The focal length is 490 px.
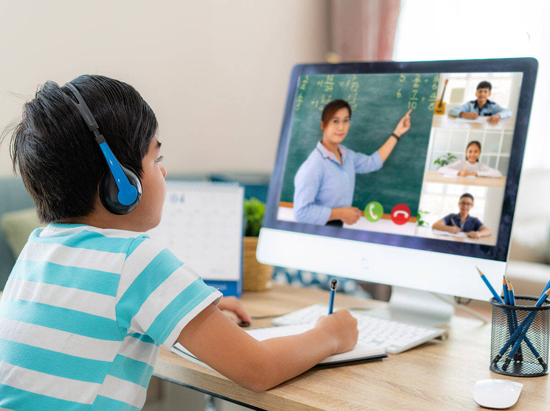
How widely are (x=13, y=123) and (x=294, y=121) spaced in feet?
1.96

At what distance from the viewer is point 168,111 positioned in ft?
6.37

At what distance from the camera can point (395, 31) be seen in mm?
3078

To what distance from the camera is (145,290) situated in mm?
597

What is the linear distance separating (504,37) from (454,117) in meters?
2.40

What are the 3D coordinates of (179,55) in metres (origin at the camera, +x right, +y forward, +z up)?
(-0.39, 1.98, 0.61)

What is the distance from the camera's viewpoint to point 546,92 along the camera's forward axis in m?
3.40

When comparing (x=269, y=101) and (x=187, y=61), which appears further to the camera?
(x=269, y=101)

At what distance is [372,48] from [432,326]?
2.47 m

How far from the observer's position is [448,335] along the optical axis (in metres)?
0.93

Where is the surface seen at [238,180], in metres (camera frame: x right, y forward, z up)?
(-0.16, 2.16, 0.11)

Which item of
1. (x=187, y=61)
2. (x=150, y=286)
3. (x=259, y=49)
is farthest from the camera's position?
(x=259, y=49)

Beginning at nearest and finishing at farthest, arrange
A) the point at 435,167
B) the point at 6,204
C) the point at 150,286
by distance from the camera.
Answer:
the point at 150,286, the point at 435,167, the point at 6,204

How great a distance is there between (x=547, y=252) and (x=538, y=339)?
9.78 ft

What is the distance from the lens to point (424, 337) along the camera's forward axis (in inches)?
33.8

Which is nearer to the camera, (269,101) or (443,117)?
(443,117)

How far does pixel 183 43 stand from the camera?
1.99 m

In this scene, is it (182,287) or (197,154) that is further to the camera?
(197,154)

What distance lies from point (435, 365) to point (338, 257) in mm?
293

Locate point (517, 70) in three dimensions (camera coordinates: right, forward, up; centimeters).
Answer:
(44, 87, 24)

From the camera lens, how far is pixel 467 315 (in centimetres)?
277

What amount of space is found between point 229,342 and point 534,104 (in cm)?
344

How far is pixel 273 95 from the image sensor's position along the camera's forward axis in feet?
8.69
